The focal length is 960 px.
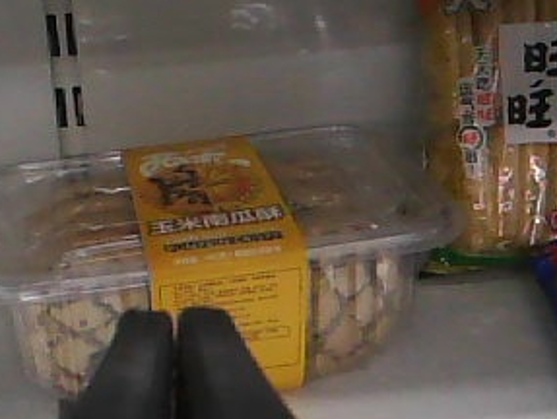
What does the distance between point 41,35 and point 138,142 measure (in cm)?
9.6

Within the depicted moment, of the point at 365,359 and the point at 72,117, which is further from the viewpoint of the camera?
the point at 72,117

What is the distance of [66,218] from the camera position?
0.482 metres

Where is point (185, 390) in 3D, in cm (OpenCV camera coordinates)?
(-0.9, 1.8, 9.7)

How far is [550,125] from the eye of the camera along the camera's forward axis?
582 mm

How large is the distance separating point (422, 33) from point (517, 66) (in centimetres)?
6.2

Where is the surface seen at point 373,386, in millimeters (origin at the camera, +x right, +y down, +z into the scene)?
(47, 89, 499)

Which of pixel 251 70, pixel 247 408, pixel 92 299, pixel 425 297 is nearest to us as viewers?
pixel 247 408

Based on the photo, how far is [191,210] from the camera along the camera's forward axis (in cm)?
47.0

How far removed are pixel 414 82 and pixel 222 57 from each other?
127 millimetres

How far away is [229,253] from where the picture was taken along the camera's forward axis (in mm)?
436

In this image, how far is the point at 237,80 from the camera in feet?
2.048

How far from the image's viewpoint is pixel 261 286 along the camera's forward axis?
44.4 centimetres

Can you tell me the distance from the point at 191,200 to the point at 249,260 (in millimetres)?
59

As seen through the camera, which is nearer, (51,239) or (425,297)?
(51,239)

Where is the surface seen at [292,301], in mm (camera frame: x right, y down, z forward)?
(6, 43, 453)

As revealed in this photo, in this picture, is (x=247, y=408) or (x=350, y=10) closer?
(x=247, y=408)

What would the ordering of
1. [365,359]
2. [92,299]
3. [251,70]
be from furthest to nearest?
[251,70], [365,359], [92,299]

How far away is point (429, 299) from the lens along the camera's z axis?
0.575 meters

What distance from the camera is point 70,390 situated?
1.553ft

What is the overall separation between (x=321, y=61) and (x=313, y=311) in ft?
0.726

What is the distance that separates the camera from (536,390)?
49.6cm

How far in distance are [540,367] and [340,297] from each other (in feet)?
0.392
